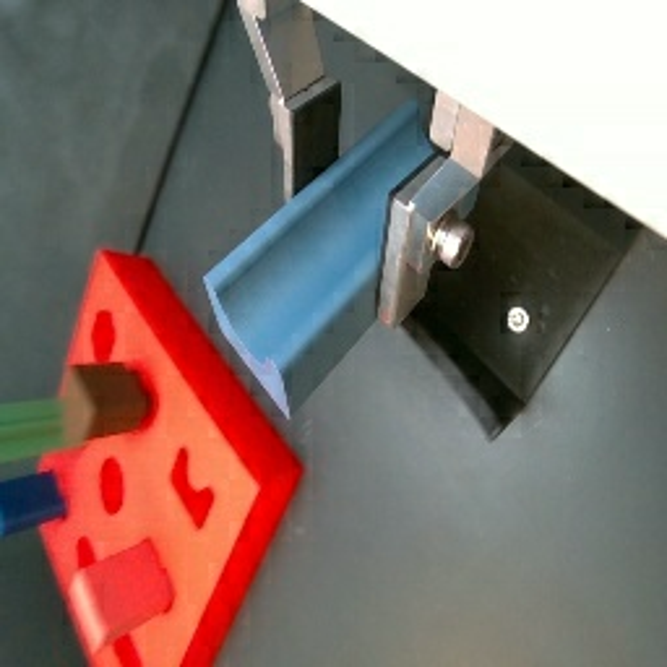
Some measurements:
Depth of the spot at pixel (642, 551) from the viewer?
Depth: 19.0 cm.
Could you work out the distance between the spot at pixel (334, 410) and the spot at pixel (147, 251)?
It's about 23.8 cm.
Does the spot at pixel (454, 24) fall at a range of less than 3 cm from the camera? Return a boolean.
False
